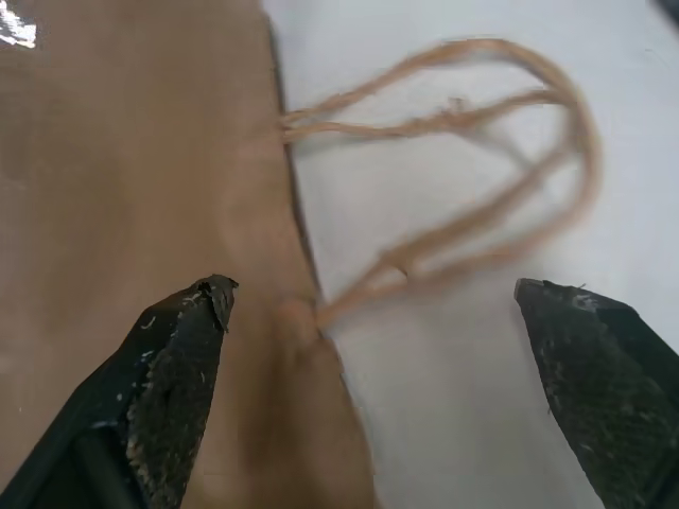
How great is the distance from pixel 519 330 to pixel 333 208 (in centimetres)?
6.7

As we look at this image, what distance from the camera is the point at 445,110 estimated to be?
0.431 feet

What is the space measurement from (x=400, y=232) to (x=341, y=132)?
0.045 m

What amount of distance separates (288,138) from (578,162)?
92 millimetres

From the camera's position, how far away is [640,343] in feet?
0.216

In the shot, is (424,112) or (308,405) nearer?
(308,405)

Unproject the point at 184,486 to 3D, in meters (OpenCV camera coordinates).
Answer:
(-0.027, 0.040, 0.072)

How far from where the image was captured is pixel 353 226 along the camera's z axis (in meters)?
0.132

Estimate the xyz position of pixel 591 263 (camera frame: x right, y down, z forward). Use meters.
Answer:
(0.065, 0.001, 0.106)

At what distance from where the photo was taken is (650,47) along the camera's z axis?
11.2 cm

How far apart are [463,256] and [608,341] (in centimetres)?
5.1

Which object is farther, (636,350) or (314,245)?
(314,245)

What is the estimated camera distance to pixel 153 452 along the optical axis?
0.064m

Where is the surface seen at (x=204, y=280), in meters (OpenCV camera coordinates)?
(-0.030, 0.005, 0.094)

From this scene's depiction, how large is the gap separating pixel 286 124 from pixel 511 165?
79mm

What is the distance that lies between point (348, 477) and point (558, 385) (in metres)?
0.056

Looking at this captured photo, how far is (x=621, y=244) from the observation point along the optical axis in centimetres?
10.5

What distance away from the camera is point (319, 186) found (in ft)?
0.465

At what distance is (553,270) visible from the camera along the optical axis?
108 millimetres

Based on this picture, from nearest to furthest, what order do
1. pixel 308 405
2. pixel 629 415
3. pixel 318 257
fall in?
1. pixel 629 415
2. pixel 308 405
3. pixel 318 257

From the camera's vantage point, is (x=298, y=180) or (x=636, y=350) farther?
(x=298, y=180)

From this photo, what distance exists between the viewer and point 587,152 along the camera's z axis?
111mm

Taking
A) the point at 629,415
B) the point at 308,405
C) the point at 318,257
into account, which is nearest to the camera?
the point at 629,415
